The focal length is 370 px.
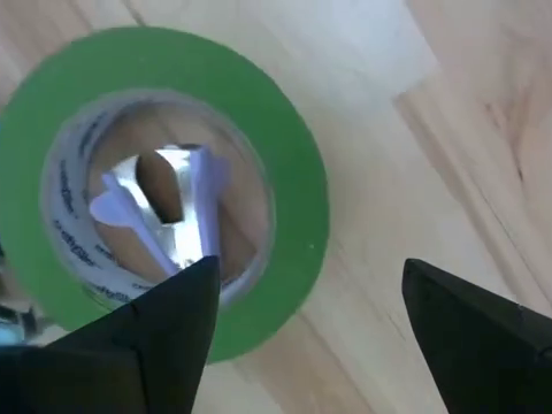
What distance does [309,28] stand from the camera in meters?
0.133

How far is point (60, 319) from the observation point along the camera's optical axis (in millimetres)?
136

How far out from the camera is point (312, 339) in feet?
0.530

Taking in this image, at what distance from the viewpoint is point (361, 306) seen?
156mm

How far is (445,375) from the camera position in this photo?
0.273ft

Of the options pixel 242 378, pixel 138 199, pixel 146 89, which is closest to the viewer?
pixel 146 89

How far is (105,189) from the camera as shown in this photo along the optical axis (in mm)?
153

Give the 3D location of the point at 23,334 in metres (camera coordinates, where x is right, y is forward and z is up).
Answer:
(-0.099, 0.146, -0.050)

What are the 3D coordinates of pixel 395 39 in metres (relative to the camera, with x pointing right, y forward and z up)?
(0.042, 0.132, 0.059)

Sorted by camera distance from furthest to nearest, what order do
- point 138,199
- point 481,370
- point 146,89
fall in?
point 138,199, point 146,89, point 481,370

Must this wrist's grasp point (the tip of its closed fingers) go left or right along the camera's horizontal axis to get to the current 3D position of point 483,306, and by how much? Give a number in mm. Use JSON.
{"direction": "right", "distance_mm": 30}

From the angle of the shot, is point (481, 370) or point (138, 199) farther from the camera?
point (138, 199)

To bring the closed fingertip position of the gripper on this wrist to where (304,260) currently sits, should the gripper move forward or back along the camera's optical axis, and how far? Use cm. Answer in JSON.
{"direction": "forward", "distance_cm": 1.9}

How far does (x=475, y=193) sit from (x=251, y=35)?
103mm

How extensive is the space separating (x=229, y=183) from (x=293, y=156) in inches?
1.48

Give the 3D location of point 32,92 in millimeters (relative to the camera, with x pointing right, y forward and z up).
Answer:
(-78, 119, 37)

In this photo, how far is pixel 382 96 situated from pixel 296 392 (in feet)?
0.434

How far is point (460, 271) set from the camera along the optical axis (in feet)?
0.491

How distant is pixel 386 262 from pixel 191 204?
0.265ft

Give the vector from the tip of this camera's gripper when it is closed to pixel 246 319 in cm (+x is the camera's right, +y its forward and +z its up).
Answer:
(-2.2, 2.6, -2.2)

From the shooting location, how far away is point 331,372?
164mm

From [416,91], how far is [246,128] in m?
0.065

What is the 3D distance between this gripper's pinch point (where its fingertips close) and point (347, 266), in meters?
0.048

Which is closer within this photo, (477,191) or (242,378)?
(477,191)

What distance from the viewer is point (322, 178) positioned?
121 millimetres
